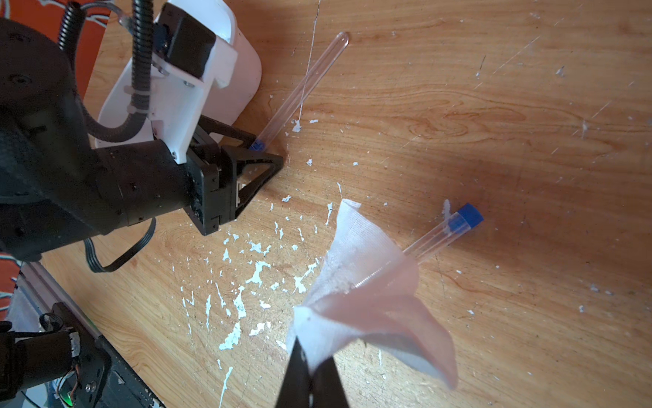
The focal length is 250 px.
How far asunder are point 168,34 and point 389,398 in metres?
0.303

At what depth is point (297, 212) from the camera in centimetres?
26.2

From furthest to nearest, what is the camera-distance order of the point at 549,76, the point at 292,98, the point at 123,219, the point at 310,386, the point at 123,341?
the point at 123,341 → the point at 292,98 → the point at 549,76 → the point at 123,219 → the point at 310,386

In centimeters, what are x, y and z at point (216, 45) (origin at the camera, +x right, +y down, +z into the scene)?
(-8.6, -11.5, 18.8)

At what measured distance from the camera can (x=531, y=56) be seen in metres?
0.202

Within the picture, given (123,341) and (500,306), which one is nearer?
(500,306)

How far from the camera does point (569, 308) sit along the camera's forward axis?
0.565 ft

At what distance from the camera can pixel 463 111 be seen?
0.215 meters

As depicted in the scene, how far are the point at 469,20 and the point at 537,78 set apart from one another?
0.075m

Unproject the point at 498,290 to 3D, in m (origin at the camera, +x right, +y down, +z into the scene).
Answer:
(0.124, 0.058, 0.188)

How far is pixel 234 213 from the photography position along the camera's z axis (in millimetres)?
238

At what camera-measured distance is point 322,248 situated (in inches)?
9.65

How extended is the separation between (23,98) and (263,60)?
251 mm

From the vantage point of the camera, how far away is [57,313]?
40.7 centimetres

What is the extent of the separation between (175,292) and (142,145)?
206 mm

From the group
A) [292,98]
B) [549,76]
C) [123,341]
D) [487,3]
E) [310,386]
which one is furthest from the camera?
[123,341]

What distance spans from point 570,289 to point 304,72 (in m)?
0.291

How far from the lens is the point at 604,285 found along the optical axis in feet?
0.551

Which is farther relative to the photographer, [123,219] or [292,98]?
[292,98]

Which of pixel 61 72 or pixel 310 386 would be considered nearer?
pixel 310 386

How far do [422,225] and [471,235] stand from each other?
0.036 meters

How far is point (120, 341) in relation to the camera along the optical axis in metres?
0.344

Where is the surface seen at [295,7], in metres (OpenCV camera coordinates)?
(-0.039, -0.228, 0.307)
